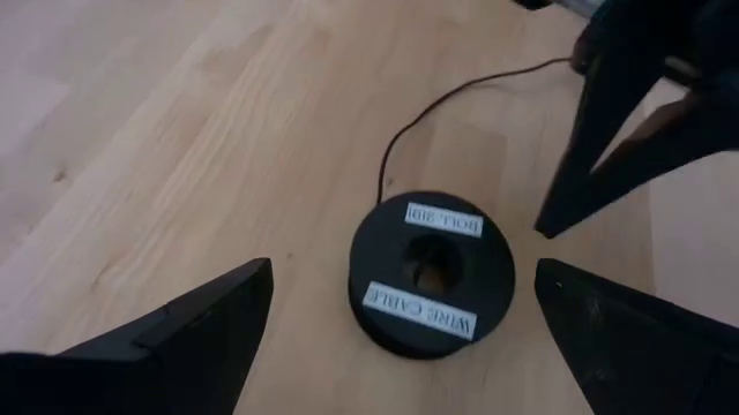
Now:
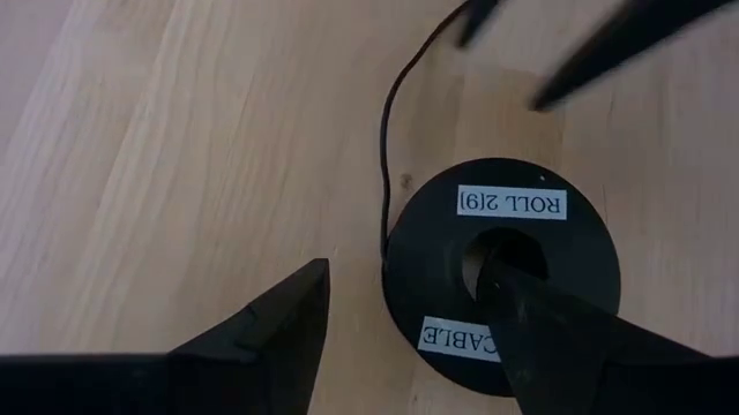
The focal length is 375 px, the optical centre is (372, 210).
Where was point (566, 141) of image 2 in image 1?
[502, 175]
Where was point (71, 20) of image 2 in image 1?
[180, 63]
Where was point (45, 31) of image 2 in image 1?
[162, 67]
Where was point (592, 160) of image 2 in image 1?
[520, 189]
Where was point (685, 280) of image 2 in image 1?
hidden
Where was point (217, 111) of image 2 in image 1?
[266, 126]
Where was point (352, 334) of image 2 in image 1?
[336, 279]
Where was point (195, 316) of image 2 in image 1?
[223, 251]
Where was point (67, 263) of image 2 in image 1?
[139, 204]
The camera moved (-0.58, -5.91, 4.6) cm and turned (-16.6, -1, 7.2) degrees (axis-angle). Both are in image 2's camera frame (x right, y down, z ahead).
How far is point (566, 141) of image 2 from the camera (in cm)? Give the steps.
In image 1: (502, 175)
Lens distortion: small
With the camera's turn undone = (502, 175) rotated by (16.6, 1, -7.2) degrees = (507, 40)
Shift in y = 40 - 141 = -101 px
Pixels from centre = 40 - 210 = -170 px
Depth = (focal length * move down - pixels from centre * move ahead) / shift = (375 * (-5.91) - (-170) * 4.6) / (-101) = (-2216.25 - (-782)) / (-101) = -1434.25 / (-101) = 14.2 cm
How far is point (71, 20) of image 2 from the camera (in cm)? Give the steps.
In image 1: (180, 63)
Lens distortion: small
With the camera's turn undone = (180, 63) rotated by (16.6, 1, -7.2) degrees = (130, -49)
Shift in y = -49 - 20 = -69 px
Pixels from centre = -49 - 210 = -259 px
Depth = (focal length * move down - pixels from centre * move ahead) / shift = (375 * (-5.91) - (-259) * 4.6) / (-69) = (-2216.25 - (-1191.4)) / (-69) = -1024.85 / (-69) = 14.9 cm
